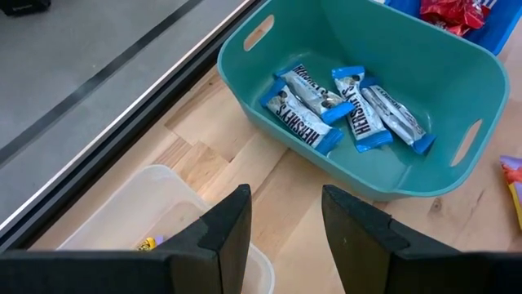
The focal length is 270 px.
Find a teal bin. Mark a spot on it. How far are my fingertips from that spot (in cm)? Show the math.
Where the fingertips would meet: at (287, 195), depth ≈ 11.0 cm
Teal bin: at (439, 73), depth ≈ 23.7 cm
Ahead = object depth - fingertip depth = 23.7 - 11.0 = 12.7 cm
Right of the fingertips ≈ 14.9 cm
Down from the fingertips ≈ -8.8 cm
Total distance = sqrt(ahead^2 + right^2 + down^2) = sqrt(12.7^2 + 14.9^2 + (-8.8)^2) = 21.5 cm
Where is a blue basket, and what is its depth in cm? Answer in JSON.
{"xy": [490, 37], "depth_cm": 26.7}
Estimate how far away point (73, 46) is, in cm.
151.1
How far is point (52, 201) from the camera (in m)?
0.242
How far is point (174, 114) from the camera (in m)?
0.290
